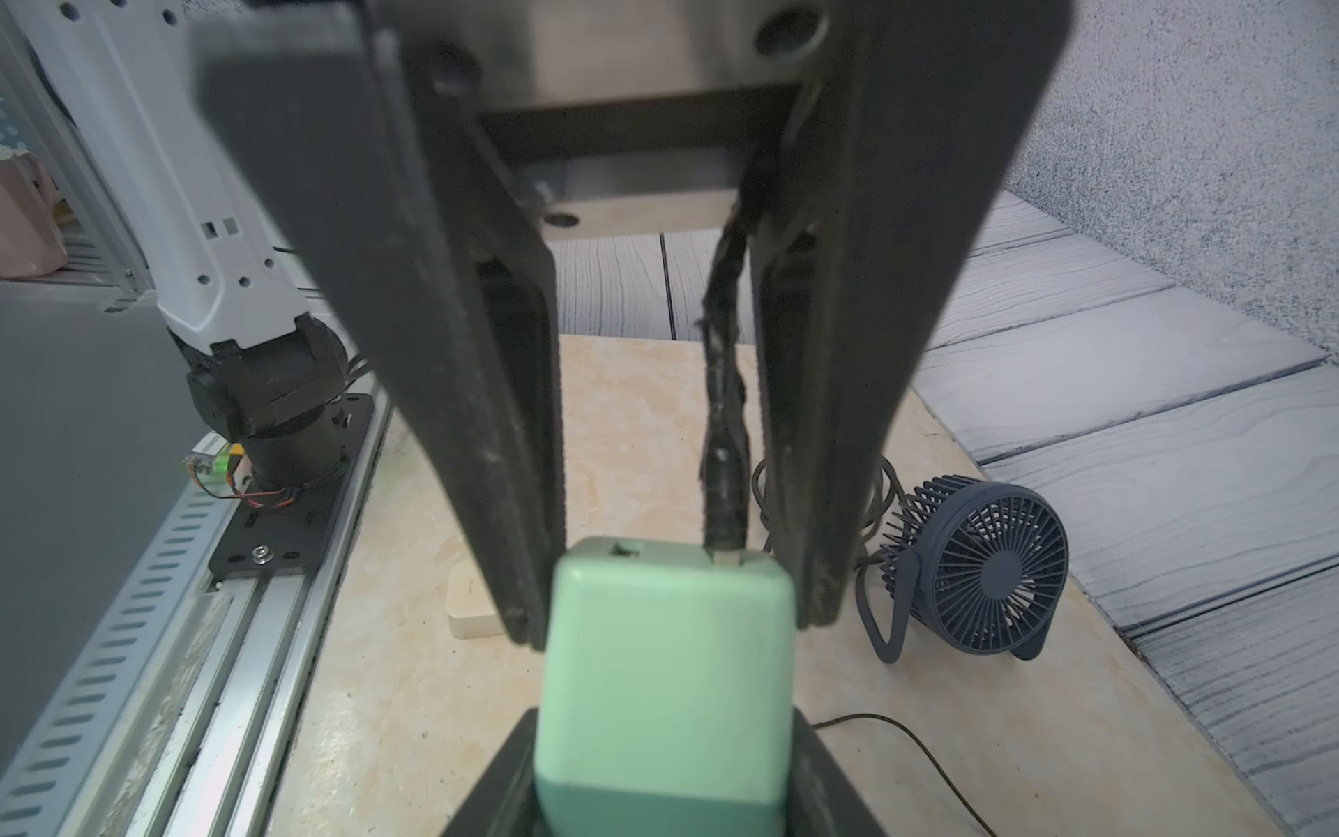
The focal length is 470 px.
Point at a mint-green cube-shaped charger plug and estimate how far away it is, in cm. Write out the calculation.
Pixel: (662, 739)
Endpoints: (543, 685), (791, 698)
Span in pixels = sqrt((791 - 543)^2 + (698 - 685)^2) = 248 px
Physical span ≈ 3.8 cm
Depth = focal length * physical span / span in pixels = 470 * 3.8 / 248 = 7.2 cm
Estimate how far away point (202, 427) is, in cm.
43.3
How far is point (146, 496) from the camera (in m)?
0.379
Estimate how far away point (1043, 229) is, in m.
0.529
